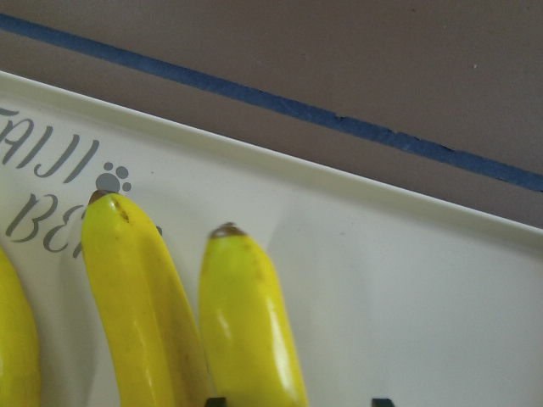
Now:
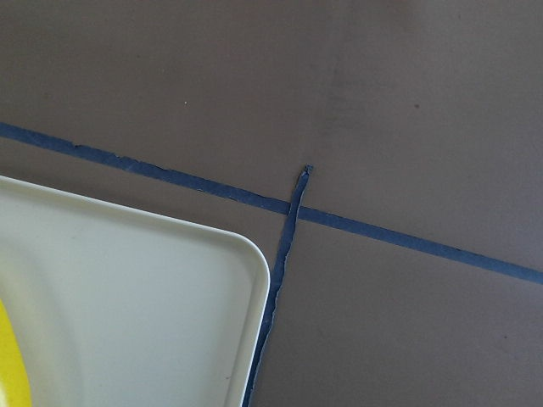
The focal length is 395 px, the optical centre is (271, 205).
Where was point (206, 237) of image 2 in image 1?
[518, 242]
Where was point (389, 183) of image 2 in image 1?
out of view
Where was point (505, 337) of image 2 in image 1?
out of view
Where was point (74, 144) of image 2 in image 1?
[338, 116]
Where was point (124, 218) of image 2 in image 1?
[407, 211]
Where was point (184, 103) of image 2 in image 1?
[473, 67]
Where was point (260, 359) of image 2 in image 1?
out of view
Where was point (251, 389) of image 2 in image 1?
out of view
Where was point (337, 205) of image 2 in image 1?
out of view
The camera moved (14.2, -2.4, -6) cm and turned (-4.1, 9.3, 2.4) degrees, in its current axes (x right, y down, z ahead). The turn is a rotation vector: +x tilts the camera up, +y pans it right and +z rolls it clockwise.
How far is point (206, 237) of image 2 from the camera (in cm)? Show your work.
Same point in image 1: (518, 242)
Lens distortion: small
With the camera's turn undone = (518, 242) rotated by (4.1, -9.3, -2.4) degrees = (436, 204)
Parallax in x = 436 - 206 = 230 px
Pixels from centre = 436 - 271 = 165 px
Depth = (focal length * move right - pixels from centre * move ahead) / parallax = (395 * 14.2 - 165 * (-6)) / 230 = (5609 - (-990)) / 230 = 6599 / 230 = 28.7 cm
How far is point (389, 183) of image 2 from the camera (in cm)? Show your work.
Same point in image 1: out of view, so can't triangulate
Depth by eye ≈ 31.4 cm
